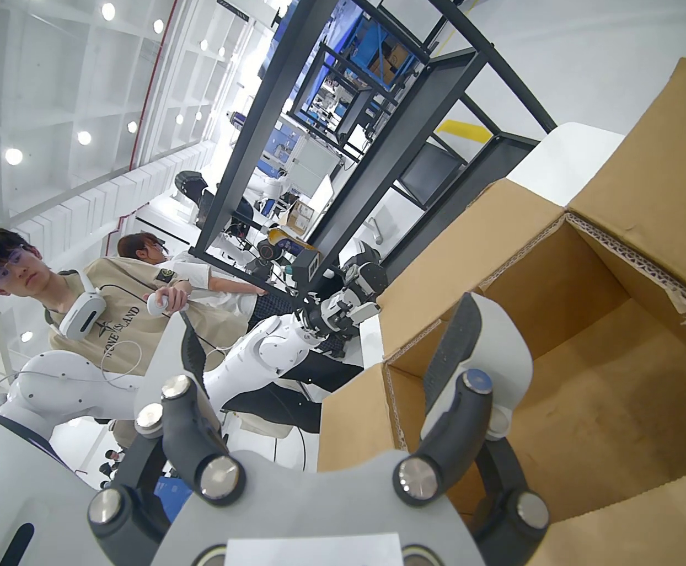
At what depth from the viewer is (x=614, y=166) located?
0.180 m

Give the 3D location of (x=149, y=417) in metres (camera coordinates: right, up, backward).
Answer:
(-0.054, -0.038, -0.072)

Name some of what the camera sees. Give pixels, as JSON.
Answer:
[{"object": "white ceiling", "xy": [69, 49]}]

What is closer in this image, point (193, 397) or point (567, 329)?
point (193, 397)

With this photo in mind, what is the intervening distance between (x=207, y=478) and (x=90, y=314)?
3.191 feet

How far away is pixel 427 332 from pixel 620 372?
187 millimetres

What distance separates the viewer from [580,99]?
43.55 inches

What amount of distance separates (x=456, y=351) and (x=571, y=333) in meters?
0.309

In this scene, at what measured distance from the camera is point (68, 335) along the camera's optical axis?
68.5 centimetres

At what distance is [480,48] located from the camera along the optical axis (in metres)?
0.478

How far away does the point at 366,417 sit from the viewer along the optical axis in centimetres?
29.5

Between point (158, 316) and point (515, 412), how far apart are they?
91.5cm

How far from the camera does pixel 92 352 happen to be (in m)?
0.727

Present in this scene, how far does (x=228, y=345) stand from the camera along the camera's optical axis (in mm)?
887

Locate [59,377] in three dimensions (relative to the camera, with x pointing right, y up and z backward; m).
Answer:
(-0.454, -0.153, -0.390)

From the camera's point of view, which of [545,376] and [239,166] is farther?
[239,166]

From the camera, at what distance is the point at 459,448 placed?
6.2 cm

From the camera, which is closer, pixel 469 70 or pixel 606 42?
pixel 469 70
